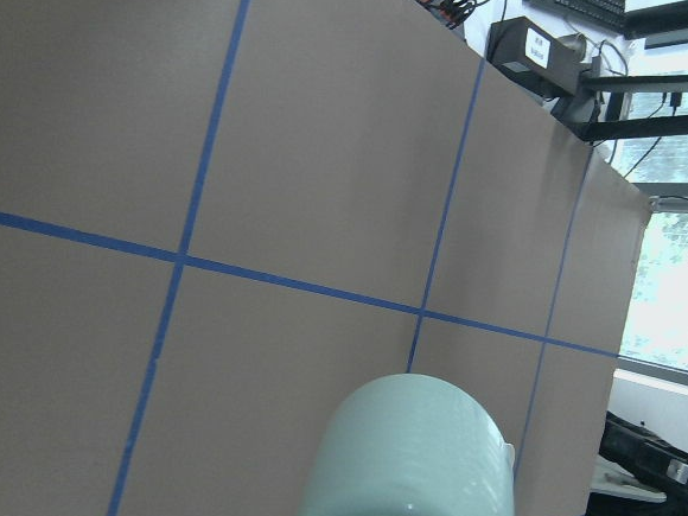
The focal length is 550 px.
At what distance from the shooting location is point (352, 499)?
149 mm

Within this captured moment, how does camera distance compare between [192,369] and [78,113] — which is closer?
[78,113]

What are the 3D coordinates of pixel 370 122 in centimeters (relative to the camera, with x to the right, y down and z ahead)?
(3.4, -17.2, 70.1)

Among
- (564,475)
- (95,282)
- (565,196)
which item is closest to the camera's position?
(95,282)

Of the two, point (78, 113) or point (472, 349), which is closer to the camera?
point (78, 113)

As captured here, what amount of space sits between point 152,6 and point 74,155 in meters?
0.15

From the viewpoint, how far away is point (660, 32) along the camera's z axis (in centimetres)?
133.0

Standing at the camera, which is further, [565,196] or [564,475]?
[564,475]

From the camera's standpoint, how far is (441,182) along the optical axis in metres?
0.81

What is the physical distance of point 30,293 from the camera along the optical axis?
0.47 m

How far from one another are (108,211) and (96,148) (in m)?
0.06

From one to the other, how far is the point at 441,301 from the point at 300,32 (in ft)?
1.45

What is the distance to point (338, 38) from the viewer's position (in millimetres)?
652

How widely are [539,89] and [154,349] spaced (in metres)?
0.87

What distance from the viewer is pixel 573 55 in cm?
109.8

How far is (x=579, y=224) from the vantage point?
3.671ft

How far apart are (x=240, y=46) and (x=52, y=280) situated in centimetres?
29.1

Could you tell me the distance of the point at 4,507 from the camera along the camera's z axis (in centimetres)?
47.3

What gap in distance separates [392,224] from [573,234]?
20.97 inches

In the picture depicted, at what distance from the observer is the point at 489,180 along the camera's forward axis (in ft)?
2.91

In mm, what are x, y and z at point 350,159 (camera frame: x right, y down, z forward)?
(8, -123, 686)

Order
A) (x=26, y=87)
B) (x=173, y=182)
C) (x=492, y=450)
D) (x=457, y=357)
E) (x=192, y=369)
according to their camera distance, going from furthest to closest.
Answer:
(x=457, y=357) > (x=192, y=369) > (x=173, y=182) > (x=26, y=87) > (x=492, y=450)

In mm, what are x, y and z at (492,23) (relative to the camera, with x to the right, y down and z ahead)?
(271, -428, 999)
